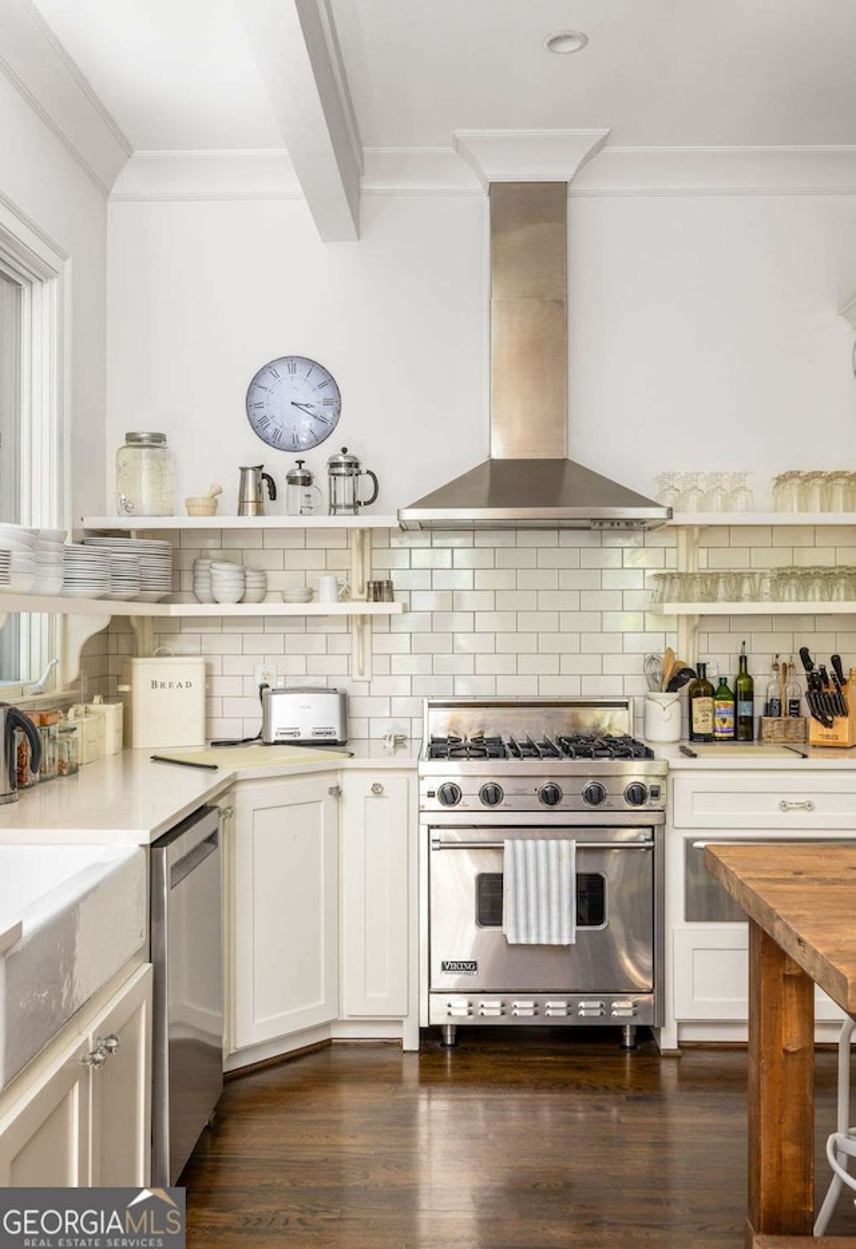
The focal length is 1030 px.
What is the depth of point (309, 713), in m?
3.859
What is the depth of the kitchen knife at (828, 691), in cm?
376.6
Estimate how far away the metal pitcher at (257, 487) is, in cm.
393.2
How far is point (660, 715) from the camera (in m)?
3.850
